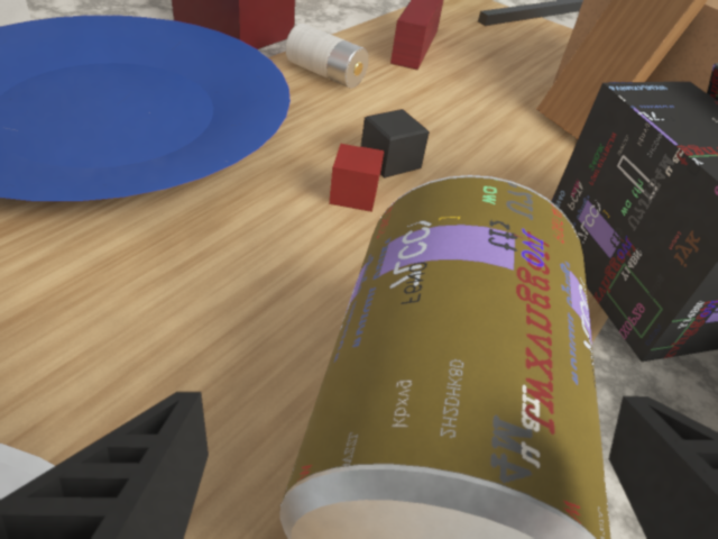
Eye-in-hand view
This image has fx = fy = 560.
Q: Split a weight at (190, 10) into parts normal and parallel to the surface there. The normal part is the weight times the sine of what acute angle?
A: Around 0°
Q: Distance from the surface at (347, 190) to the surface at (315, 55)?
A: Around 0.136 m
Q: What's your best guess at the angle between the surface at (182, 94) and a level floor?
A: Around 0°
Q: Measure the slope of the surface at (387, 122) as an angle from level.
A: Around 0°
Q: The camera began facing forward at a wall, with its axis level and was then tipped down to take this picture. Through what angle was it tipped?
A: Around 43°
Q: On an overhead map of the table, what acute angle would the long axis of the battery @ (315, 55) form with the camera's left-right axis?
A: Around 36°
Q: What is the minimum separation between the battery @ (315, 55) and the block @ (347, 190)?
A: Around 0.097 m
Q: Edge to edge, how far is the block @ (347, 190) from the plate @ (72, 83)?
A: Around 0.035 m
